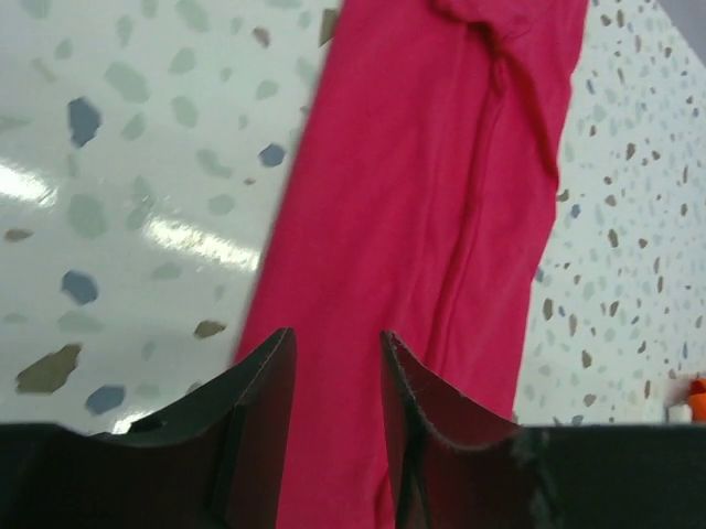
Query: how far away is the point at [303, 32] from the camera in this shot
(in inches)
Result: Approx. 9.8 inches
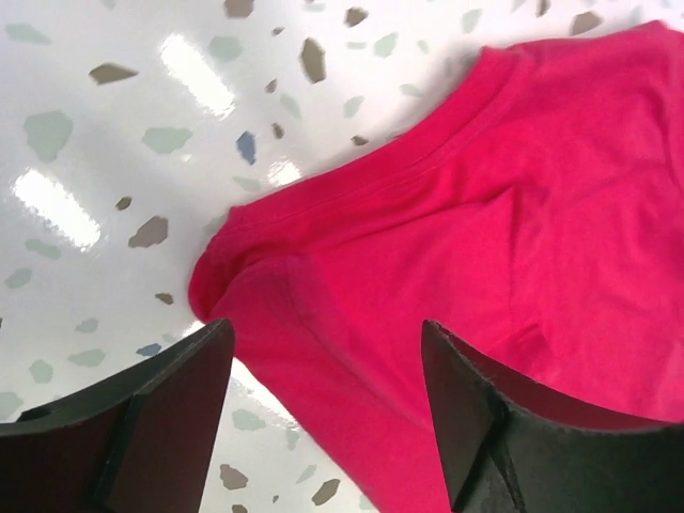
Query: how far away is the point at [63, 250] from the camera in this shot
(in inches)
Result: Approx. 7.4 inches
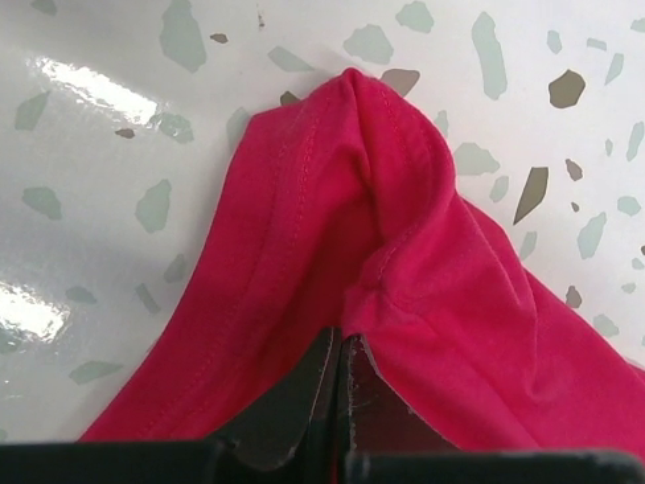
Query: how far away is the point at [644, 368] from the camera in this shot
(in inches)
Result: Approx. 9.2 inches
